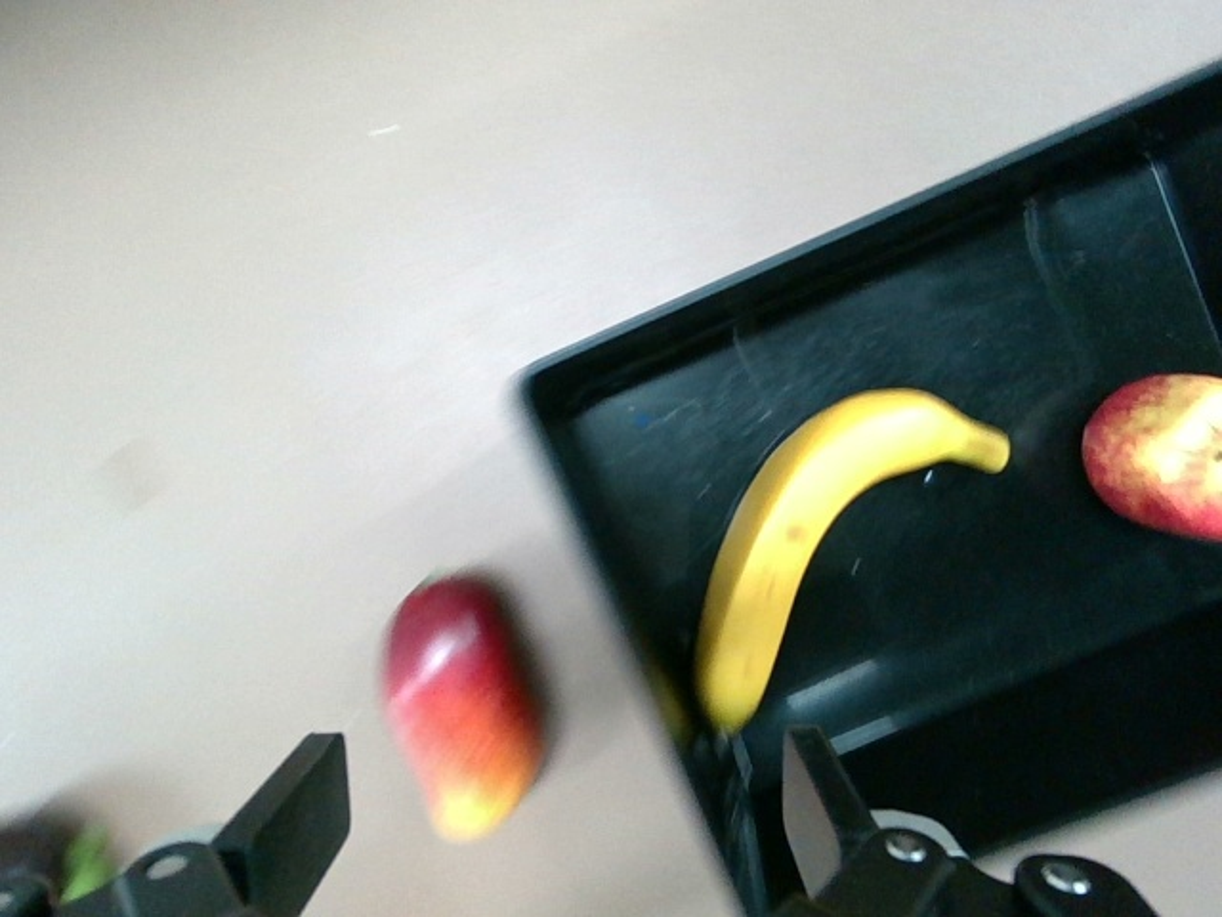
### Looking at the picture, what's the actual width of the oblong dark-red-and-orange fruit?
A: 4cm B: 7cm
B

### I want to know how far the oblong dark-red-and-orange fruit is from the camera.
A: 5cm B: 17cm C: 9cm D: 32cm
D

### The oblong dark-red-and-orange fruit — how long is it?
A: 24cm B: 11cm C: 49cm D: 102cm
B

